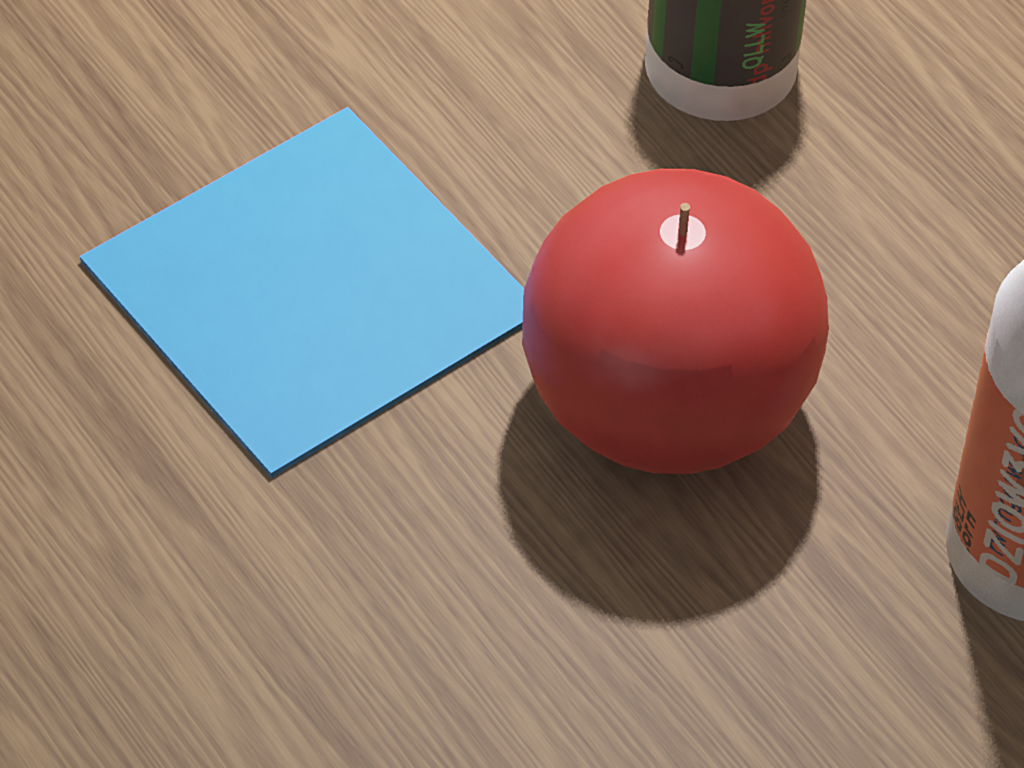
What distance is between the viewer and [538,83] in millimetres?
1017

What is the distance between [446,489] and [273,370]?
61mm

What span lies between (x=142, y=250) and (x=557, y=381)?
14.3cm

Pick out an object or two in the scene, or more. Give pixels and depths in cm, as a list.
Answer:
- tile (309,290): 96.6 cm

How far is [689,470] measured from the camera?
2.978 feet

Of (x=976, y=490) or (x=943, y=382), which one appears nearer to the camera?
(x=976, y=490)

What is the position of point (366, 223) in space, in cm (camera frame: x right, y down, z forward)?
(-4.1, -4.5, 98.1)

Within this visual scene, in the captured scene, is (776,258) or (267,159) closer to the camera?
(776,258)

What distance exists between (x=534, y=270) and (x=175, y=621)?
0.131 metres

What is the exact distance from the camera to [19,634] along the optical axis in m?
0.900

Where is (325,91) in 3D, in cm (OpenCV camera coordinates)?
(-5.5, -8.6, 101.3)

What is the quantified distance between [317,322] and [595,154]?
0.101 meters

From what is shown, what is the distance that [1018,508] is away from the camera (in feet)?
2.861

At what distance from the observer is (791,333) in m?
0.890

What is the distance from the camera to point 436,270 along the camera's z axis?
38.23 inches

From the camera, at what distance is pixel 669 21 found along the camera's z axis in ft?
3.240

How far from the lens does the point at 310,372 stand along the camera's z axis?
3.114 ft

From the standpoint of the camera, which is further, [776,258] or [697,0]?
[697,0]
